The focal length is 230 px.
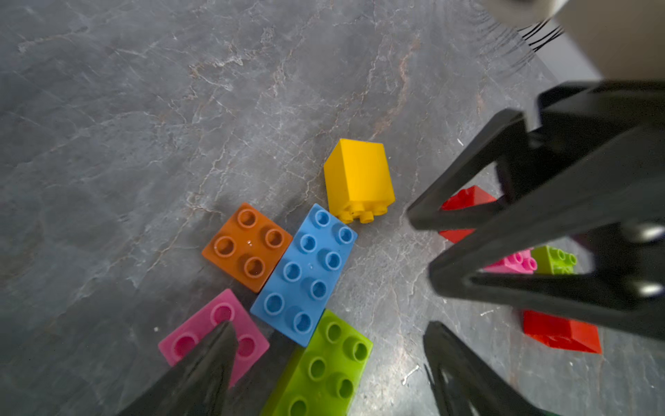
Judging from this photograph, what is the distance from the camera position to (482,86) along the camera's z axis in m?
0.300

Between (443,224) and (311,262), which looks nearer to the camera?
(311,262)

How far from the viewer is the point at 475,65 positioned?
0.313 meters

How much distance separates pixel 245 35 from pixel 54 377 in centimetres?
21.4

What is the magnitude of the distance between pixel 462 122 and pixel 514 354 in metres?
0.209

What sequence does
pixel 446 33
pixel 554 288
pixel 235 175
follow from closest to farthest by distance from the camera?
pixel 554 288
pixel 235 175
pixel 446 33

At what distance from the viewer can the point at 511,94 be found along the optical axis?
326 mm

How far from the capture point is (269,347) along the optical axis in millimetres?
122

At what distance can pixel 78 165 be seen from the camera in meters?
0.117

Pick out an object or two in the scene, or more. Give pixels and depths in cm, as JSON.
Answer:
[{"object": "long lime brick", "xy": [323, 366], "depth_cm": 10.9}, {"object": "orange brick", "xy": [248, 246], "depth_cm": 11.5}, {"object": "yellow brick", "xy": [358, 175], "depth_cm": 14.0}, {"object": "pink brick", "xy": [219, 312], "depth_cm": 10.2}, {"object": "blue brick", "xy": [306, 273], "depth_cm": 12.1}]

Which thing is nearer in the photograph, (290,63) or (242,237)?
(242,237)

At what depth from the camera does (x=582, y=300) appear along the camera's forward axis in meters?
0.088

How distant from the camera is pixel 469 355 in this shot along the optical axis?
0.242ft

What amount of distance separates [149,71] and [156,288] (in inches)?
4.87

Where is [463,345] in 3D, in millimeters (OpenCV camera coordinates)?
(45, 43, 78)

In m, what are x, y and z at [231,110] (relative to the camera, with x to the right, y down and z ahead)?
(-0.067, -0.062, 0.158)

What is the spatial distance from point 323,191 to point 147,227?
0.101m

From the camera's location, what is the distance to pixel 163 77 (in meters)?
0.148
